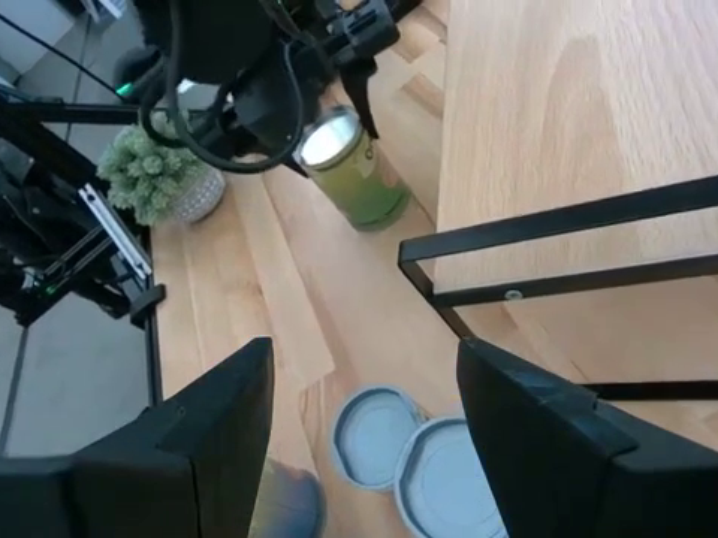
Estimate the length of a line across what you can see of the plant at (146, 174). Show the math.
Real span ≈ 10.6 cm
Opposite edges: (109, 145), (177, 198)
Span in pixels = √((177 − 109)² + (198 − 145)²) = 86 px
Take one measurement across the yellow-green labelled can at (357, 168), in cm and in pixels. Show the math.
Real span ≈ 5.7 cm
Opposite edges: (326, 193), (378, 153)
Span in pixels = √((378 − 326)² + (193 − 153)²) = 66 px
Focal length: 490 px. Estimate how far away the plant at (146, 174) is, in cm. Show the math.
Distance from the camera = focal length × real span ÷ span in pixels = 490 × 10.6 ÷ 86 = 60.4 cm
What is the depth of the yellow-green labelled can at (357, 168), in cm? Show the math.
Distance from the camera = focal length × real span ÷ span in pixels = 490 × 5.7 ÷ 66 = 42.3 cm
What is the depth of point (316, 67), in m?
0.316
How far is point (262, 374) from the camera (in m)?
0.089
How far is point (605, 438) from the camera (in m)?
0.062
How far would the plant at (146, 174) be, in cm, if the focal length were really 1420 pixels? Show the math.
Distance from the camera = focal length × real span ÷ span in pixels = 1420 × 10.6 ÷ 86 = 175.0 cm
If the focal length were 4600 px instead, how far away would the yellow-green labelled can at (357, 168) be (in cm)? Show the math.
Distance from the camera = focal length × real span ÷ span in pixels = 4600 × 5.7 ÷ 66 = 397.3 cm
